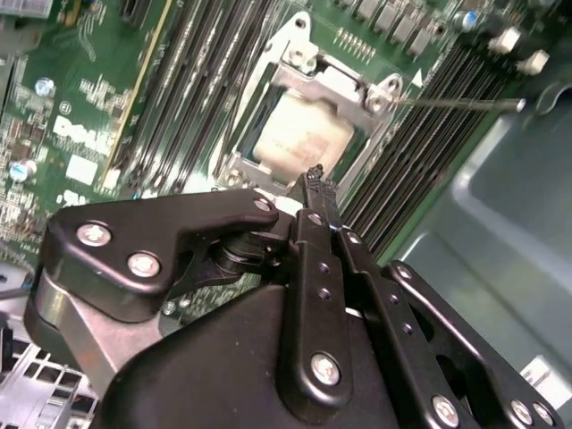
The 3D distance between point (75, 68) and the cpu seen at (304, 134) comes to 11.2 centimetres.
The camera depth at the cpu seen at (304, 134) is 17.9 centimetres.
Point (416, 186) has a depth from the camera of 20.5 centimetres.
The camera's distance to point (239, 181) comes out to 18.9 centimetres.
Between point (39, 374) and point (75, 68), the object deeper in the scene is point (39, 374).
The vector from point (239, 181) to point (39, 374) has a length of 18.0 centimetres.
Along the camera's viewing axis, point (474, 193) is 19.4 centimetres out.
